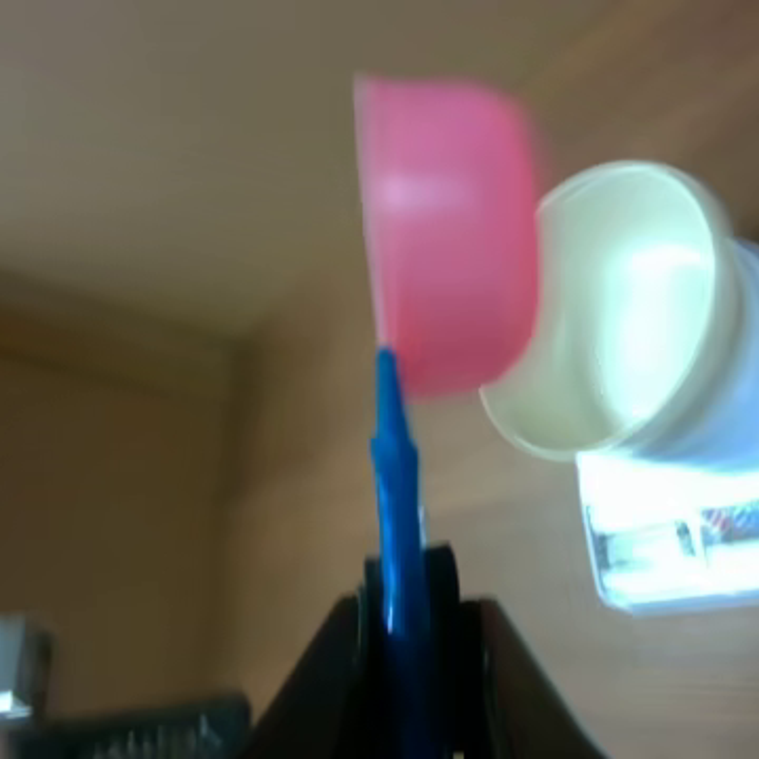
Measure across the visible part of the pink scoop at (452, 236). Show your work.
Actual span ≈ 6.3 cm
Edges: (440, 83), (464, 390)
Span in the image = √((464 - 440)² + (390 - 83)²) = 308 px
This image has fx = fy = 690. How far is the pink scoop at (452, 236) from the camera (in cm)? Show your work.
Distance = focal length × actual span / span in the image = 690 × 6.3 / 308 = 14.1 cm
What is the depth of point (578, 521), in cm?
47.7
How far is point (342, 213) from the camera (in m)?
0.820
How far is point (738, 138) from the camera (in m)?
0.442
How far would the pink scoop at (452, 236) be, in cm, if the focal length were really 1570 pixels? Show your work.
Distance = focal length × actual span / span in the image = 1570 × 6.3 / 308 = 32.1 cm
